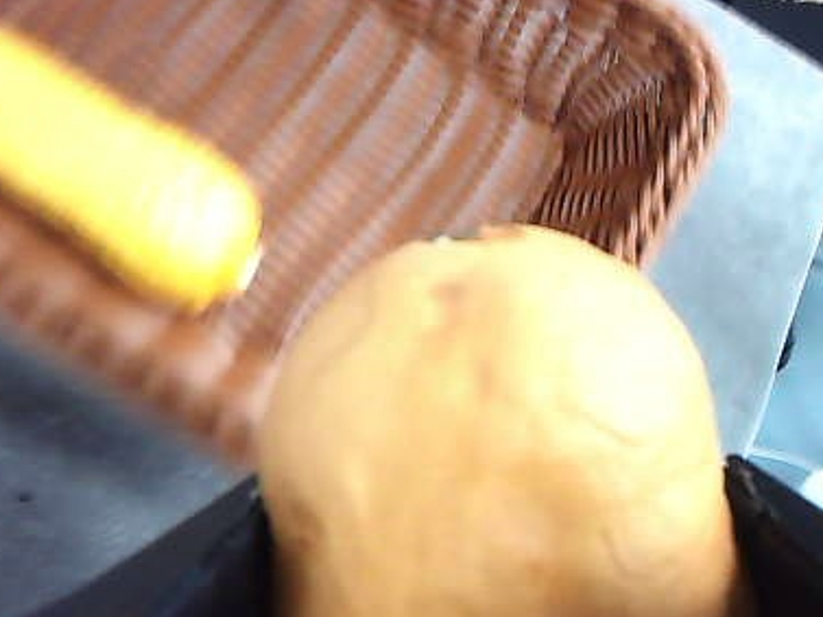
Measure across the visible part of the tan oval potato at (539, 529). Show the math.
True size ≈ 4.8 cm
Endpoints: (281, 564), (727, 505)
Size in pixels = √((727 − 281)² + (564 − 505)²) = 450 px
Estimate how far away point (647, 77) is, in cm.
40.3
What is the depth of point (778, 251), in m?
0.622
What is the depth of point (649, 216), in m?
0.349
